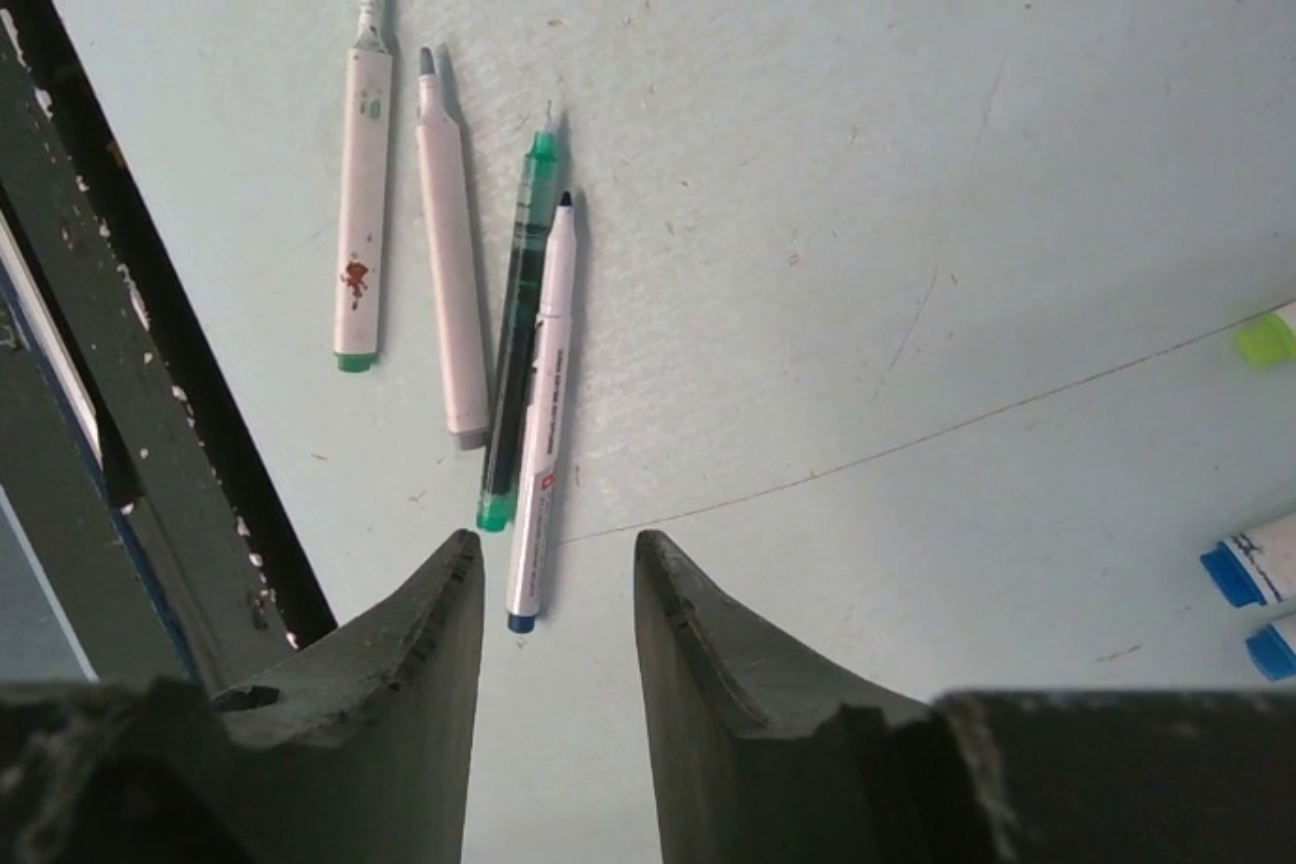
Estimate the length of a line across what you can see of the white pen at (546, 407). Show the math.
Actual size ~ 13.1 cm
Edges: (521, 633), (570, 195)
Size in the image = sqrt((570 - 521)**2 + (633 - 195)**2) = 441 px
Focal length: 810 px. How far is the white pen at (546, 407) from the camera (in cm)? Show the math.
Distance from the camera = focal length * actual size / size in the image = 810 * 13.1 / 441 = 24.1 cm
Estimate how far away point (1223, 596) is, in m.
0.176
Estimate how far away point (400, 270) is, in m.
0.246
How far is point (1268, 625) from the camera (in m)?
0.180
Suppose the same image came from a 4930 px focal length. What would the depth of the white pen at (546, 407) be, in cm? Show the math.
Distance from the camera = focal length * actual size / size in the image = 4930 * 13.1 / 441 = 146.4 cm
